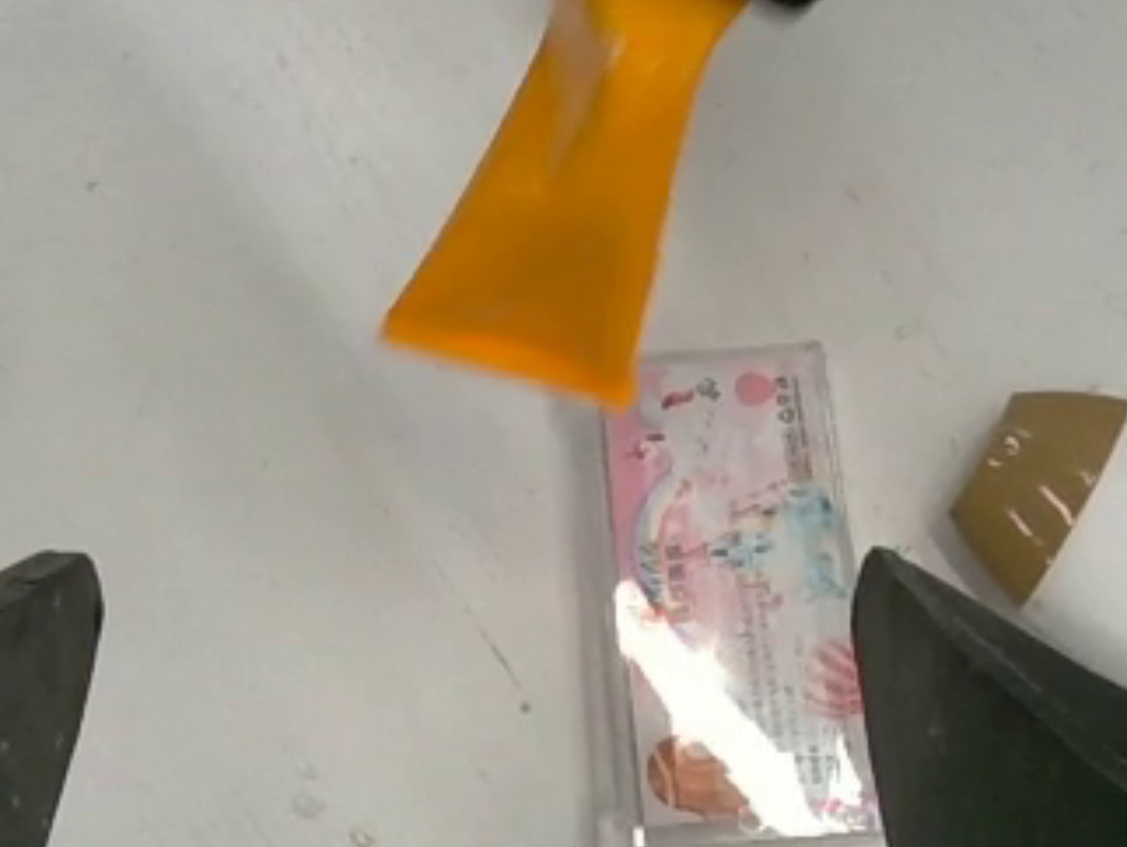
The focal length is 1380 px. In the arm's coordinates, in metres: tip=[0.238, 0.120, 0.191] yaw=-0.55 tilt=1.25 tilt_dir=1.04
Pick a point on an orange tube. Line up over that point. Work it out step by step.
Orange tube: at (533, 288)
Going straight down, the gripper lands at: (540, 788)
Offset right in the picture ≈ 0.004 m
Offset up in the picture ≈ 0.065 m
Picture right, in the arm's axes = (cos(yaw), sin(yaw)) = (cos(-0.55), sin(-0.55)) = (0.853, -0.523)
Picture up, in the arm's axes = (-sin(yaw), cos(yaw)) = (0.523, 0.853)
Move = offset right × picture right + offset up × picture up = 0.004 × (0.853, -0.523) + 0.065 × (0.523, 0.853) = (0.037, 0.053) m
Goal = tip + move = (0.238, 0.120) + (0.037, 0.053) = (0.275, 0.173) m
Length of the move = √(0.037² + 0.053²) = 0.065 m
Lined up before the move (within 0.02 m)? 0.065 ≥ 0.02, so no
